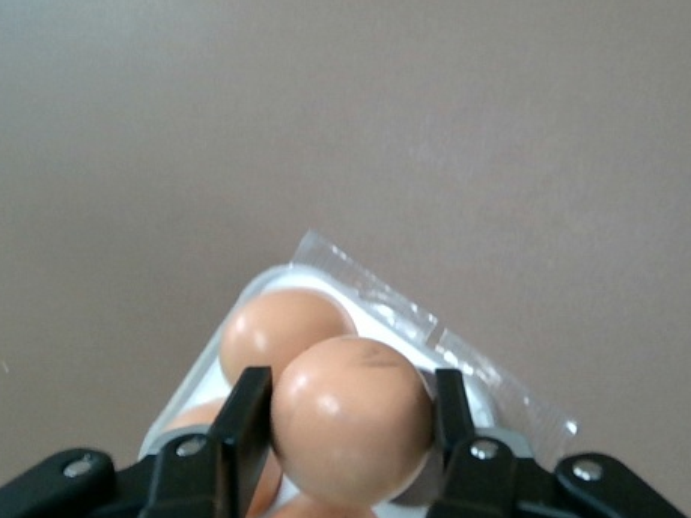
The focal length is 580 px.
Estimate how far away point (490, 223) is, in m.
0.229
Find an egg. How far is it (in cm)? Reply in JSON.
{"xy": [351, 404], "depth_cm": 13.2}
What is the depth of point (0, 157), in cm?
31.3
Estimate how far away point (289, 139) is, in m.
0.266
